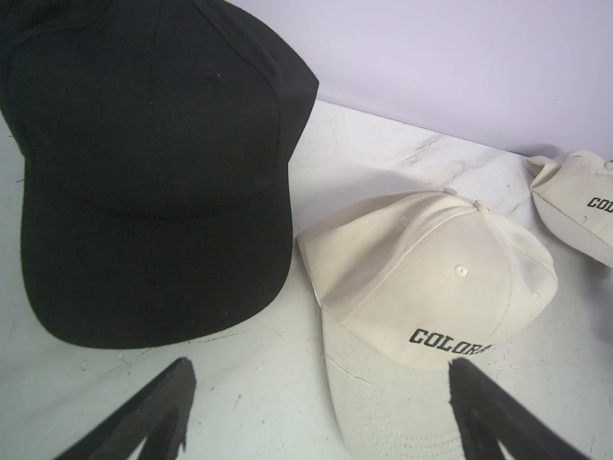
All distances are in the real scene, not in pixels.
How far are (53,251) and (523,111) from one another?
1.966 feet

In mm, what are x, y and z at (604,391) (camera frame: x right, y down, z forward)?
(369, 187, 294)

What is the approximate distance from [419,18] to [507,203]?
0.283m

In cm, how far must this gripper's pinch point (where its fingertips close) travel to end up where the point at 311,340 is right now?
13.4

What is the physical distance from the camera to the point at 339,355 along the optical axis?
211 millimetres

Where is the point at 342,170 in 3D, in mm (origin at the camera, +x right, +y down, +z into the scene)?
(44, -66, 306)

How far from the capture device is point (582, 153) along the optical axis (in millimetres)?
389

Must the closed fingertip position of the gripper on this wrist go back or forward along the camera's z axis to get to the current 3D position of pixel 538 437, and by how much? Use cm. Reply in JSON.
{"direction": "back", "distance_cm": 3.7}

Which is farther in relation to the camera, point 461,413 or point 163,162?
point 163,162

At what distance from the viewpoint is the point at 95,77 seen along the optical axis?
14.0cm

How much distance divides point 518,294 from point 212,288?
0.215 meters

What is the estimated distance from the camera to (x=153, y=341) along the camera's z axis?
167 millimetres

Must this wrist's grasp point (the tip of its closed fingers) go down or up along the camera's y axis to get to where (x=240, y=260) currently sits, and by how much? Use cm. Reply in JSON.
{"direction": "up", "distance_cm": 2.8}

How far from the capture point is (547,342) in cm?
29.8

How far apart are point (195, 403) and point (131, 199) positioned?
0.446 feet

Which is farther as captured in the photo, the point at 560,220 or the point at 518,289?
the point at 560,220

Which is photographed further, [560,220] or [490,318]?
[560,220]

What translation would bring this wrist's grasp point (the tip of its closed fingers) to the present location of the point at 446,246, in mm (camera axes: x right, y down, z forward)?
(93, -38, 82)

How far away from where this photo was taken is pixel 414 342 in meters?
0.197

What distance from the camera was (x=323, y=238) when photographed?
212 millimetres

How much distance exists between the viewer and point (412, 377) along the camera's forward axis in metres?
0.231

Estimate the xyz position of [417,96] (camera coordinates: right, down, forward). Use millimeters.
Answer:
(168, -187, 373)

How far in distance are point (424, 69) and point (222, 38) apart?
28.9 cm

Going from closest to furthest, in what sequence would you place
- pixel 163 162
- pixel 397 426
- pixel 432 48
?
pixel 163 162 → pixel 397 426 → pixel 432 48

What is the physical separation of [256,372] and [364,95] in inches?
13.96

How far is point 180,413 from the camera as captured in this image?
3.42 inches

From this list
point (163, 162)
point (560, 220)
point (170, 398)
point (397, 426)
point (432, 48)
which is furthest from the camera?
point (560, 220)
